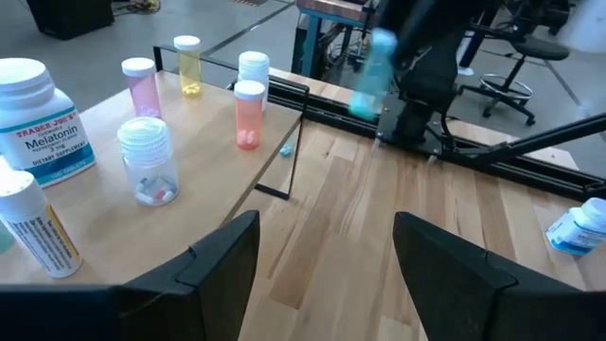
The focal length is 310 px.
If this photo were printed on thin paper and viewed from the printed side, on which side would the yellow bottle located at x=187, y=64 be: right or left?
Left.

In a mirror-image copy of this photo, is the large white labelled bottle located at x=37, y=124 to the right or left of the white cap located at x=145, y=137?
Right.

Which of right or left would make the claim 'the white cap located at x=145, y=137 isn't on the gripper's ___' the truth, judging by the camera view?
Right.

If both were identical tools, which would look larger to this wrist camera, the large white labelled bottle located at x=37, y=124 or the yellow bottle located at x=187, y=64?
The large white labelled bottle.

Dragging both straight at the camera, does the white cap located at x=145, y=137 reach it after the yellow bottle located at x=187, y=64?
No.

Which direction, right or left, in the camera's frame, would you tell someone to slide the gripper so it sits level with the yellow bottle located at x=187, y=64 side to side?
Left.

